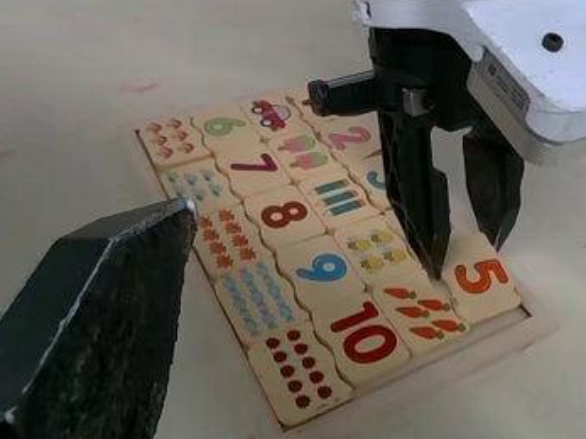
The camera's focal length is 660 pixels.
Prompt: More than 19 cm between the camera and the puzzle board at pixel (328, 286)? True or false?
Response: true

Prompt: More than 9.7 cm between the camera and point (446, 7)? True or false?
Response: true

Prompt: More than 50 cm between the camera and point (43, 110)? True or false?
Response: false

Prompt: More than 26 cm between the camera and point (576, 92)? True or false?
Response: false

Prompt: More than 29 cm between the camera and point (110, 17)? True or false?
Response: true

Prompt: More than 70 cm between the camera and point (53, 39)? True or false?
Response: false

